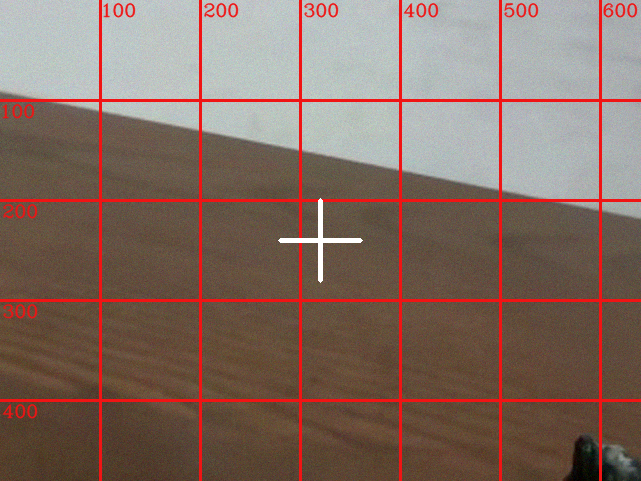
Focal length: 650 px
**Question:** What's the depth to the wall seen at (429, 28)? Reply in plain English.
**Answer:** Approximately 0.569 meters.

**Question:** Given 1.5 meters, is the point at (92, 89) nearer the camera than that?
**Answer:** yep

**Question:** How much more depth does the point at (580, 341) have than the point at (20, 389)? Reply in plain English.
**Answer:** Roughly 0.134 meters.

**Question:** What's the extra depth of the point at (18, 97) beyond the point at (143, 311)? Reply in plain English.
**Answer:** 0.230 meters, approximately.

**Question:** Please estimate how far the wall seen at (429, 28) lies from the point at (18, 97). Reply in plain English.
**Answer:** Looks like 0.387 meters.

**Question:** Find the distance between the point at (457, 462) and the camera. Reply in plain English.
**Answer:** Looks like 0.329 meters.

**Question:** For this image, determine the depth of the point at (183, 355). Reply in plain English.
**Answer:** Its depth is about 0.352 meters.

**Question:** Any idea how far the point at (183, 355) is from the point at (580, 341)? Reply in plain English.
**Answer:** My estimate is 0.261 meters.

